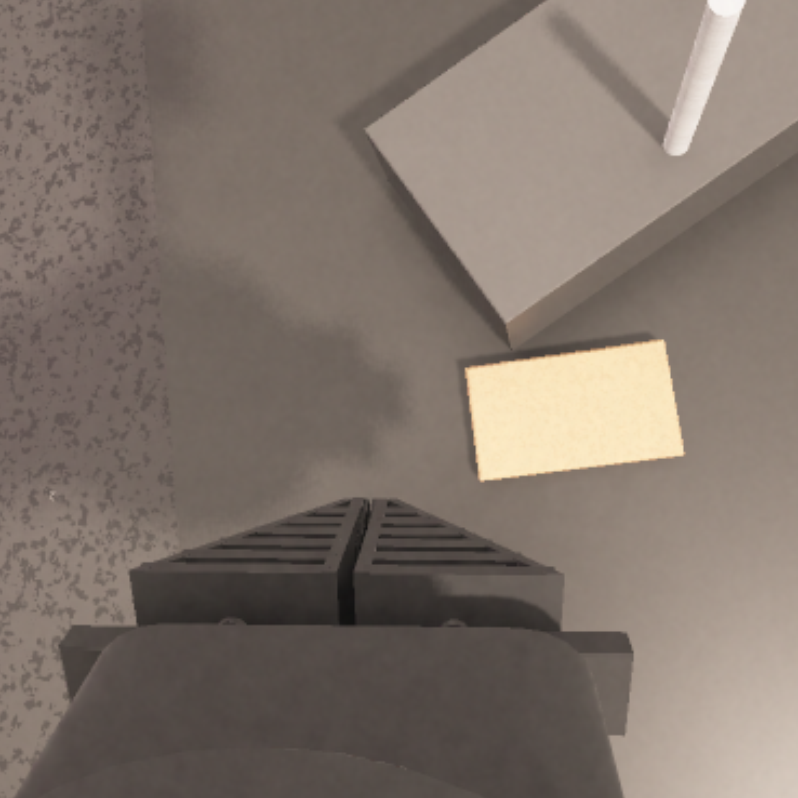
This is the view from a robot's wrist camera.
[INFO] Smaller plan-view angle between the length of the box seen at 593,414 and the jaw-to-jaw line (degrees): 7
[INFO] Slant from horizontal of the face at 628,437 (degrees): 0
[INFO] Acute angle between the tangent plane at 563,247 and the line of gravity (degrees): 90
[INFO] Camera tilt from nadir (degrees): 13
